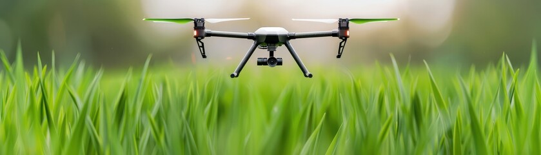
Operator: How far is the point at (131,106) from me, looking through this camera? Give it in metres.
Robot: 2.13 metres
Operator: How far off is the propeller blade at (371,20) from whoever took this picture? Give it in metres.
Robot: 2.55 metres
Operator: Estimate the distance between the camera and the green propeller at (191,19). Give it in metres.
Robot: 2.53 metres
Operator: In this picture, how far from the camera is the drone arm at (229,34)? Give it in metres.
Robot: 2.45 metres
